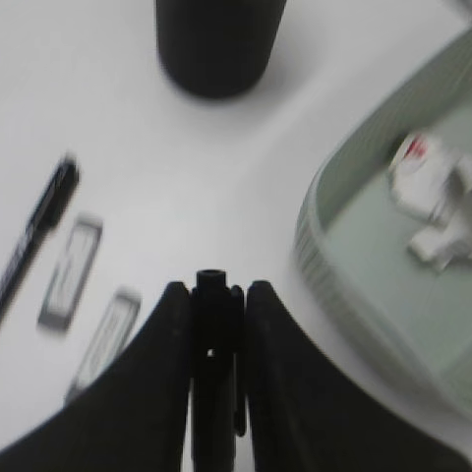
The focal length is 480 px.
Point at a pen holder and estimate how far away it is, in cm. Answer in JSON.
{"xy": [215, 43], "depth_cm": 27.9}
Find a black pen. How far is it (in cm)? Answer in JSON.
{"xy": [44, 218], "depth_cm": 29.5}
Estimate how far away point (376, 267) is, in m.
0.310
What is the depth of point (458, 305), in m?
0.305
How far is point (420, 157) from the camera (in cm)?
32.0
